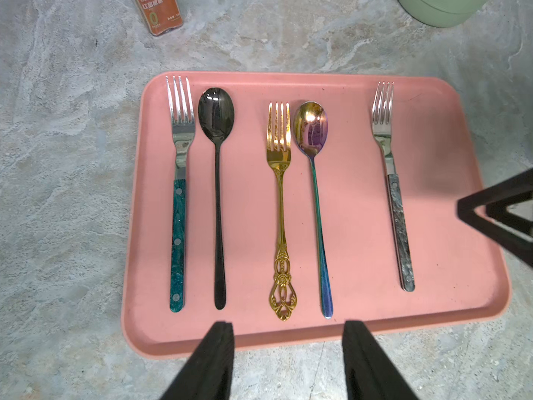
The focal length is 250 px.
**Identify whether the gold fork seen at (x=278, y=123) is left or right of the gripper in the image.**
Left.

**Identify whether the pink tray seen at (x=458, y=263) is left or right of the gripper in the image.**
Right.

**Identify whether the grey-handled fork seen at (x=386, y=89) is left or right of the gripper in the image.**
Right.

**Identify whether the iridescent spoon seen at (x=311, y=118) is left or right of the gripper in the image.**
Right.

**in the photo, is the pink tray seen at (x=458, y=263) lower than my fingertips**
No.

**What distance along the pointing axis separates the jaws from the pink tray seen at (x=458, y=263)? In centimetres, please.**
14.6cm.

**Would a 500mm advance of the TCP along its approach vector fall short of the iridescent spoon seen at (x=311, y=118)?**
No.

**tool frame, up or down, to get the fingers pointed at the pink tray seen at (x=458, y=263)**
Down.

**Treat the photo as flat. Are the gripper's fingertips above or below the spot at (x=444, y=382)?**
Above.

